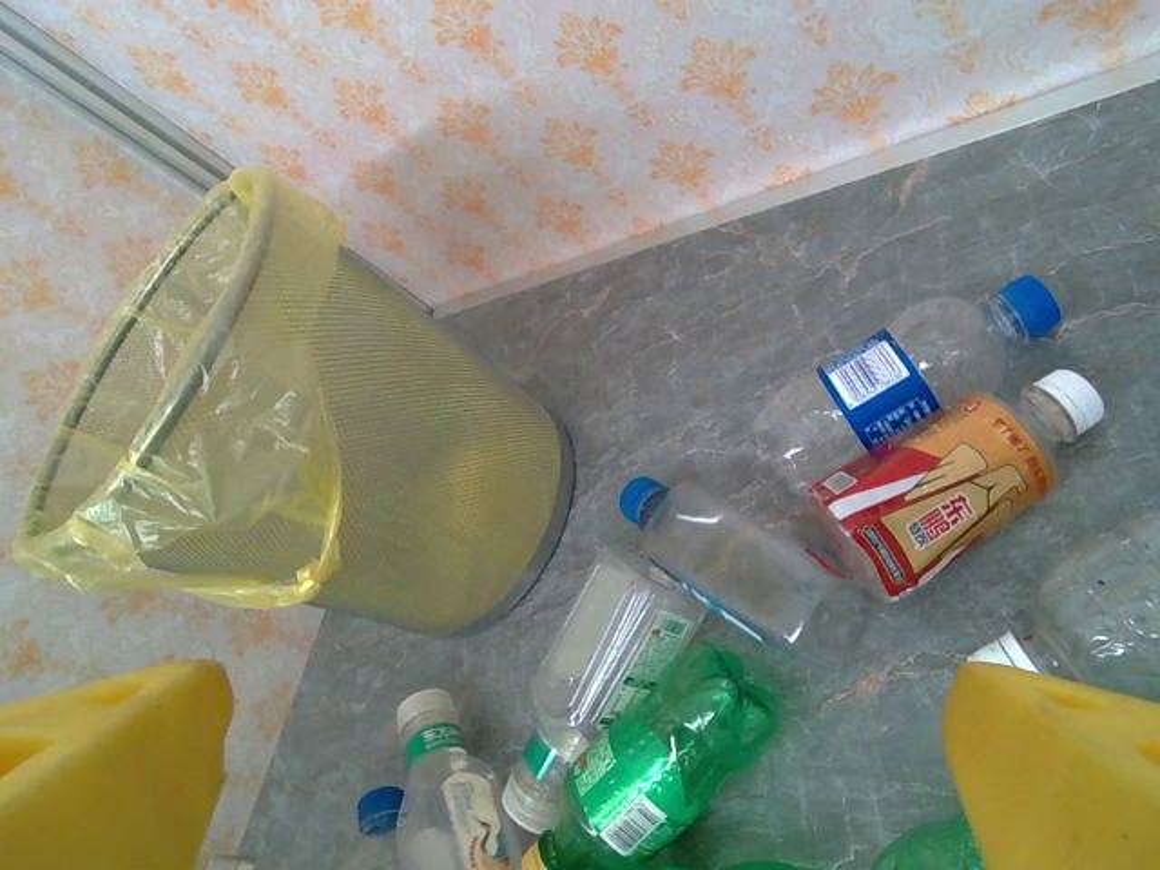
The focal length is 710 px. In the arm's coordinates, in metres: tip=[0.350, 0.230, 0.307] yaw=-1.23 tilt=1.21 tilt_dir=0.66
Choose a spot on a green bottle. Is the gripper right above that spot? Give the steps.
Green bottle: pixel (642, 783)
Going straight down, the gripper lands at: (1074, 861)
Error right in the image ≈ -0.158 m
Error up in the image ≈ 0.038 m
Image right, in the arm's axes = (cos(yaw), sin(yaw)) = (cos(-1.23), sin(-1.23)) = (0.334, -0.942)
Image up, in the arm's axes = (-sin(yaw), cos(yaw)) = (0.942, 0.334)
Move = error right × image right + error up × image up = -0.158 × (0.334, -0.942) + 0.038 × (0.942, 0.334) = (-0.017, 0.162) m
Goal = tip + move = (0.350, 0.230) + (-0.017, 0.162) = (0.333, 0.392) m
Distance to move = √((-0.017)² + 0.162²) = 0.163 m
Lined up (within 0.02 m)? 0.163 ≥ 0.02, so no
